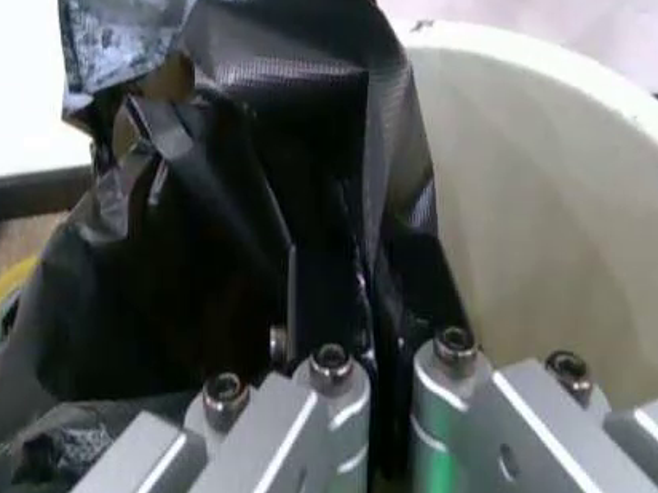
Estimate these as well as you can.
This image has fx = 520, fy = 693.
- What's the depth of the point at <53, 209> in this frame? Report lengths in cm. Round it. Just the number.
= 59
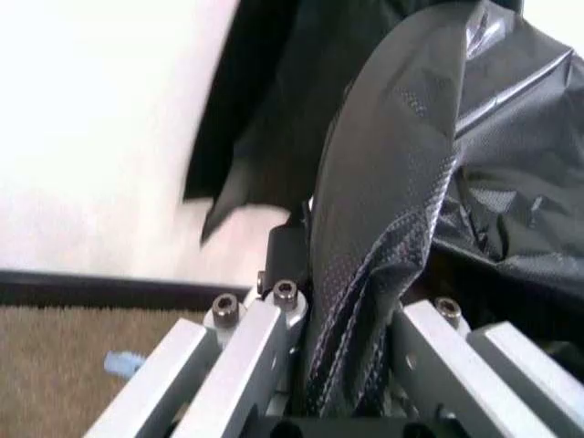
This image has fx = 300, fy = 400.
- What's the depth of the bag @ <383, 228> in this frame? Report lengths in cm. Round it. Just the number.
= 9
